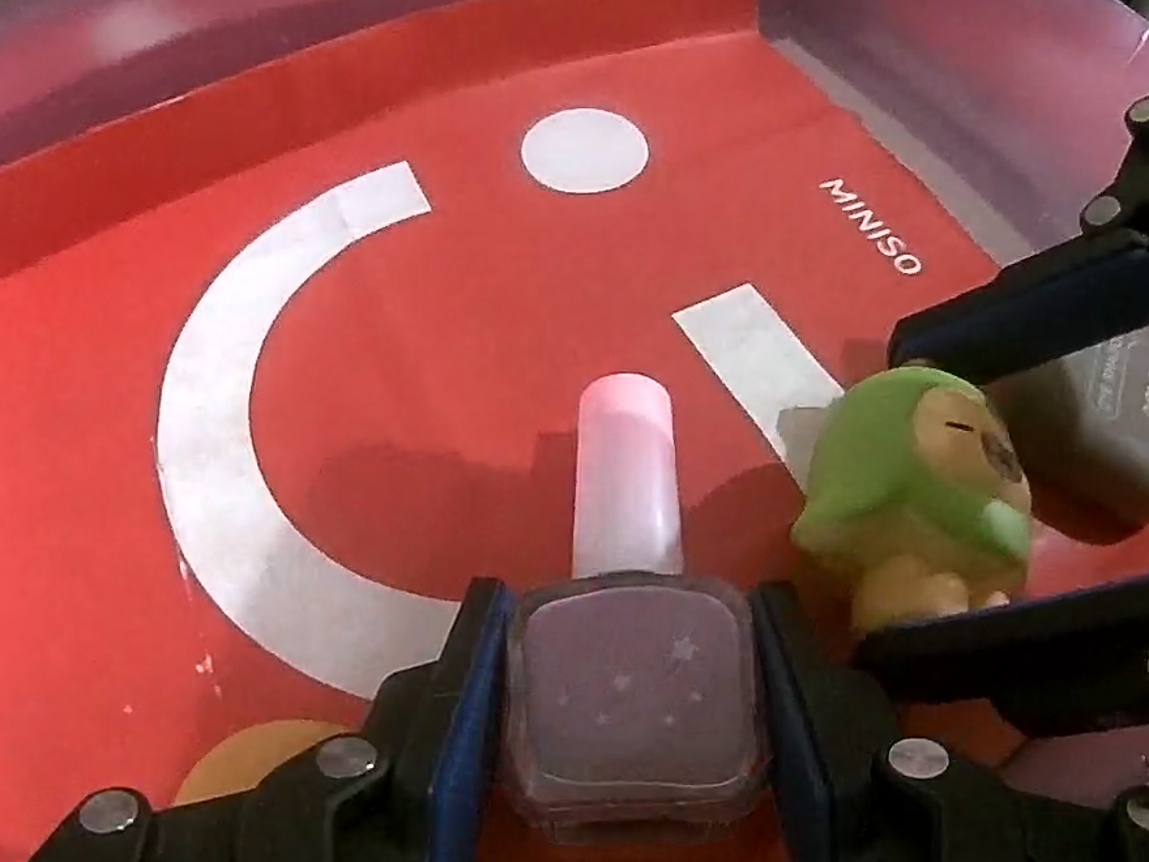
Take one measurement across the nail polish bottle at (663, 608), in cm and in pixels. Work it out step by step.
True size ≈ 3.1 cm
Opposite edges: (517, 608), (746, 608)
Size in the image = 746 − 517 = 229 px
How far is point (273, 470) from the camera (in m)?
0.139
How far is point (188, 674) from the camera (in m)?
0.114
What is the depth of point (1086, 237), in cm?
11.6
